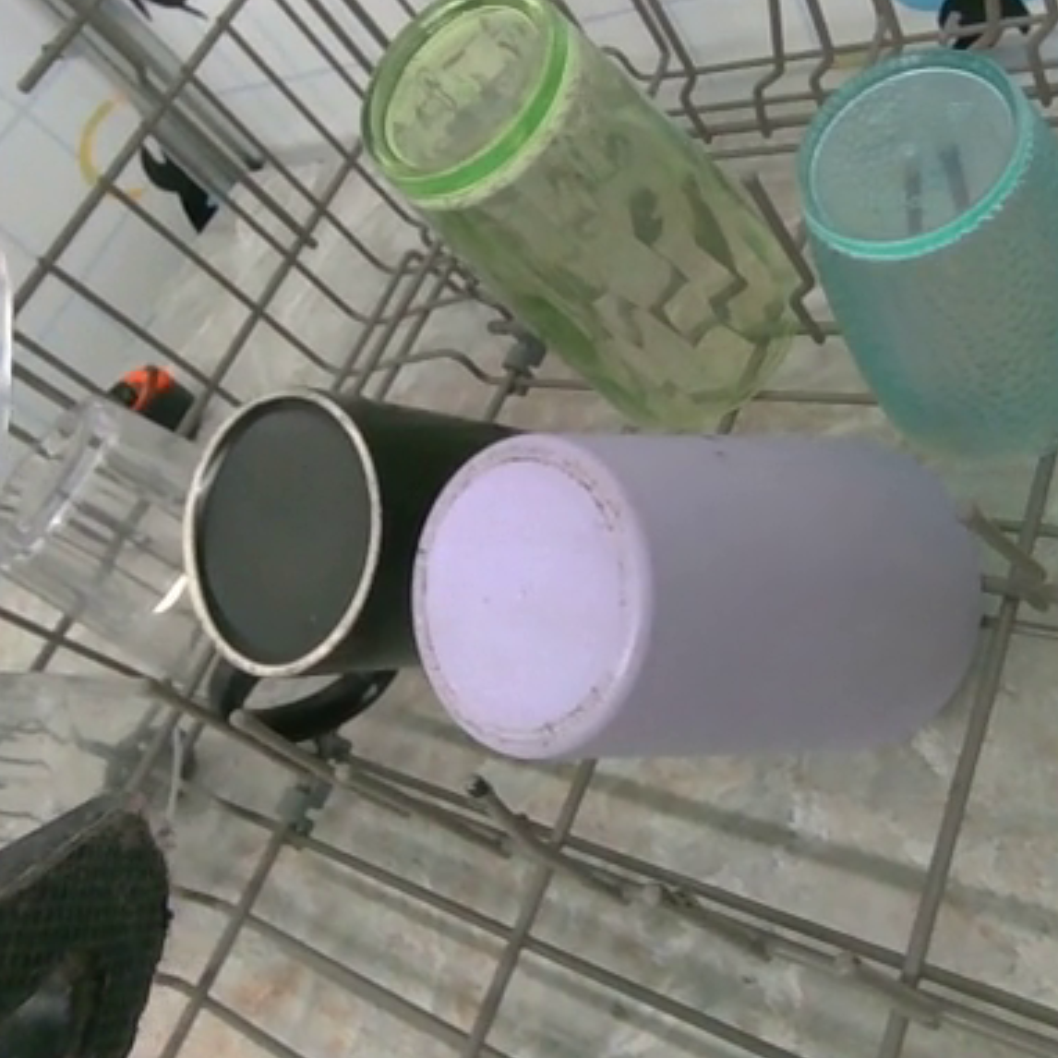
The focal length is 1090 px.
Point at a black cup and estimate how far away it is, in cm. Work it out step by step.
Pixel: (314, 488)
Opposite edges: (313, 671), (362, 399)
Size in the image = √((362 - 313)² + (671 - 399)²) = 276 px
Real size ≈ 7.4 cm
Depth = focal length × real size / size in the image = 1090 × 7.4 / 276 = 29.2 cm
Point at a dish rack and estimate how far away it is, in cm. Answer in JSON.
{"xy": [948, 923], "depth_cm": 28.0}
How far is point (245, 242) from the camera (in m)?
0.711
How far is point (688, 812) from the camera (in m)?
0.332
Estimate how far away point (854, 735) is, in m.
0.250
